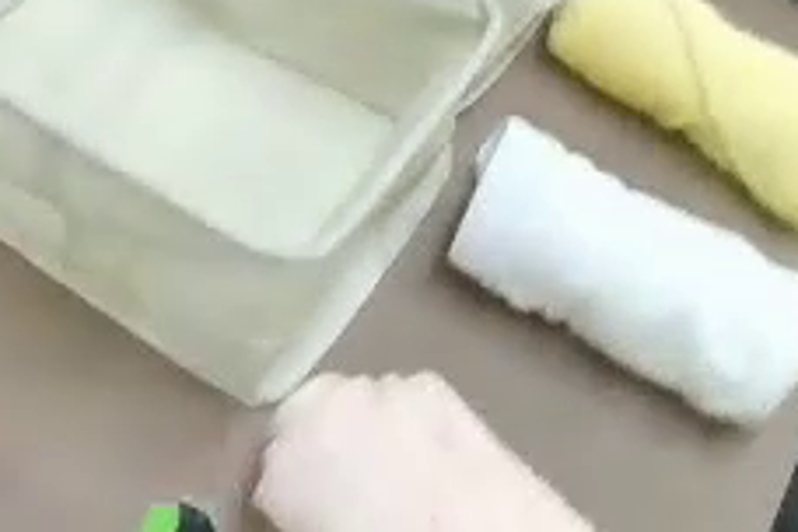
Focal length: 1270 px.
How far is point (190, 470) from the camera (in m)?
0.603
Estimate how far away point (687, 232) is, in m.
0.702
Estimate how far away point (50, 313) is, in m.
0.621
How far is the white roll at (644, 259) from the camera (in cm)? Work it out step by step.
True size ~ 9.0 cm
Endpoints: (595, 348), (674, 207)
Apparent size = sqrt((674 - 595)**2 + (348 - 207)**2) = 162 px
Depth = focal length * true size / apparent size = 1270 * 9.0 / 162 = 70.6 cm
